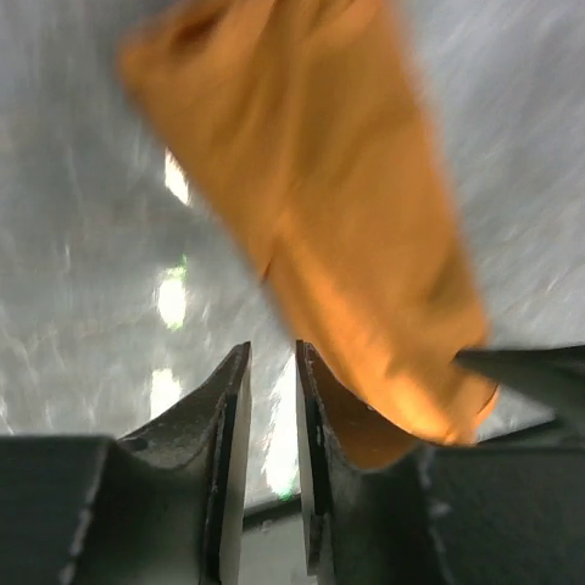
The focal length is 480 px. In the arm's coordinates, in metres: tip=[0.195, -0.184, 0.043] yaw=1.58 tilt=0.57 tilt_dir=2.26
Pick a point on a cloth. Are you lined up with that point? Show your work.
Cloth: at (283, 102)
Spot straight below the gripper: (226, 297)
Error right in the image ≈ 0.022 m
Error up in the image ≈ 0.067 m
Image right, in the arm's axes = (cos(yaw), sin(yaw)) = (cos(1.58), sin(1.58)) = (-0.009, 1.000)
Image up, in the arm's axes = (-sin(yaw), cos(yaw)) = (-1.000, -0.009)
Move = error right * image right + error up * image up = 0.022 * (-0.009, 1.000) + 0.067 * (-1.000, -0.009) = (-0.067, 0.021) m
Goal = tip + move = (0.195, -0.184) + (-0.067, 0.021) = (0.128, -0.163) m
Distance to move = sqrt((-0.067)^2 + 0.021^2) = 0.070 m
Lined up (within 0.02 m)? 0.070 >= 0.02, so no
